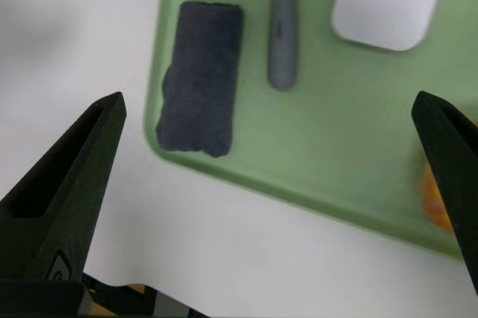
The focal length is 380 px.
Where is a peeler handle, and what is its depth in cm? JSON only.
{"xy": [282, 32], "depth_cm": 28.1}
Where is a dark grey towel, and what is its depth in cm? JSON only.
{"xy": [200, 82], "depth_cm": 28.5}
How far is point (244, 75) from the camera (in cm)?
31.8
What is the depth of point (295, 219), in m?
0.31
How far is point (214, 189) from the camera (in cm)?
34.3
